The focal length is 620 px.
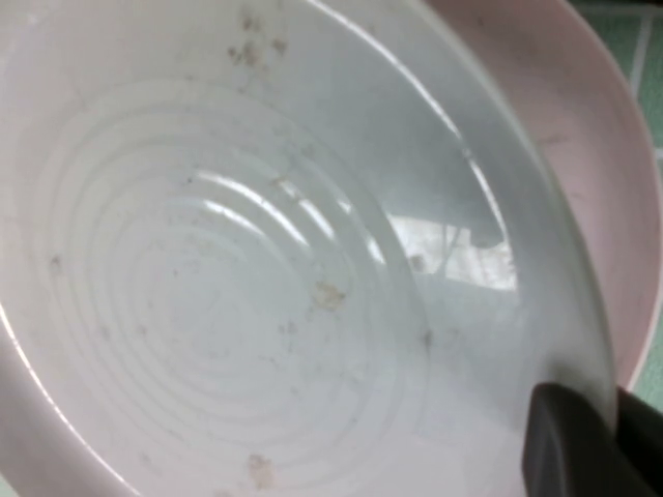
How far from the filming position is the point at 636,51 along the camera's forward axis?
0.605ft

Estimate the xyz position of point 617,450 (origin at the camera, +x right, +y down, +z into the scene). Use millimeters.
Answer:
(41, 27, 89)

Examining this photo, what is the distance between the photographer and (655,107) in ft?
0.608

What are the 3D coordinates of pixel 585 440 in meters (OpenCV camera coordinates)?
(0.038, 0.027, 0.091)

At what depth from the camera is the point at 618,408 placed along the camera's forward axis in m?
0.102

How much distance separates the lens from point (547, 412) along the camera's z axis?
0.102m

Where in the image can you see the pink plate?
(597, 156)

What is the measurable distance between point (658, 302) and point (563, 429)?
117 mm

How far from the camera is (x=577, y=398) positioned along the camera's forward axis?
0.343 ft

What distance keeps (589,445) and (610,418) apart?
1.3cm

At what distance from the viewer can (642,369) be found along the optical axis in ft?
0.646

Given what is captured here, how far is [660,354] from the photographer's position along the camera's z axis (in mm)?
194

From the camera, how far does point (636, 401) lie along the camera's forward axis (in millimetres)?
105
